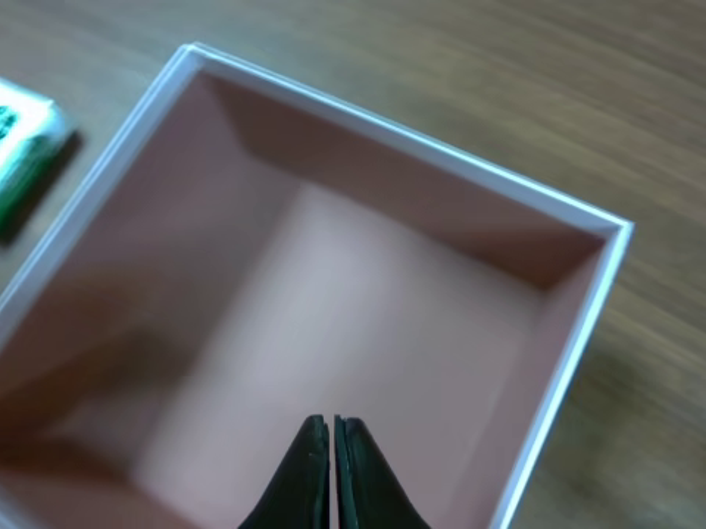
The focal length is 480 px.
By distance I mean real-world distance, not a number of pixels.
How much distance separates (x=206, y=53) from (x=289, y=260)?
114 millimetres

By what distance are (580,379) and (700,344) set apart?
63 millimetres

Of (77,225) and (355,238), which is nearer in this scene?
(77,225)

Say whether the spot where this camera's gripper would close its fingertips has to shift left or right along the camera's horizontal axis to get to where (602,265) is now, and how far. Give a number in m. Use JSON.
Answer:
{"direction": "right", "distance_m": 0.089}

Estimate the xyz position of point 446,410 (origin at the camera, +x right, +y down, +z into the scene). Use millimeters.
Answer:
(46, 73, 239)

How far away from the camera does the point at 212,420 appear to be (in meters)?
0.246

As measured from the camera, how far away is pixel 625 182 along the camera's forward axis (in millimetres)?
268

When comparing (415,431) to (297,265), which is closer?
(415,431)

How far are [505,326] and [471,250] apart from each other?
0.043m

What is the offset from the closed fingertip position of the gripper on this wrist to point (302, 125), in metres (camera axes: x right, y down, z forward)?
(-0.020, -0.097, 0.118)

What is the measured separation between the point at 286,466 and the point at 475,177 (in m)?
0.140

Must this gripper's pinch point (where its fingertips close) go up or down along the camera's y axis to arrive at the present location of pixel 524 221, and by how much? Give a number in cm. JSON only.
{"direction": "up", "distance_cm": 5.2}

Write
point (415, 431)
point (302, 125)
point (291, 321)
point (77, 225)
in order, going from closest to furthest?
point (77, 225) < point (302, 125) < point (415, 431) < point (291, 321)

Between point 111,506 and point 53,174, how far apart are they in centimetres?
20.4

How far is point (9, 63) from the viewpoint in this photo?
0.326 meters

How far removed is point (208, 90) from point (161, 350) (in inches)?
5.47

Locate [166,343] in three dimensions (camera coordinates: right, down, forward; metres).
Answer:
(-0.102, 0.043, 0.259)

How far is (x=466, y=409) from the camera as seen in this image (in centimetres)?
23.8

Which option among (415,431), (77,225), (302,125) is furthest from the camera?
(415,431)

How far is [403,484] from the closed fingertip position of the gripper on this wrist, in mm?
156

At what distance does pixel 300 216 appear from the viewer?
275 millimetres

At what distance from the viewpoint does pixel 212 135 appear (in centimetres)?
23.7

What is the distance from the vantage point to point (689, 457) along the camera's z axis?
0.226 m

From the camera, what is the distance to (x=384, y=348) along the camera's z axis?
0.250 m

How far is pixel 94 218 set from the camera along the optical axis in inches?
7.56

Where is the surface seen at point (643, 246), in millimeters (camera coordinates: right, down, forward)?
(155, -10, 257)

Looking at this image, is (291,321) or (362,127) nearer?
(362,127)
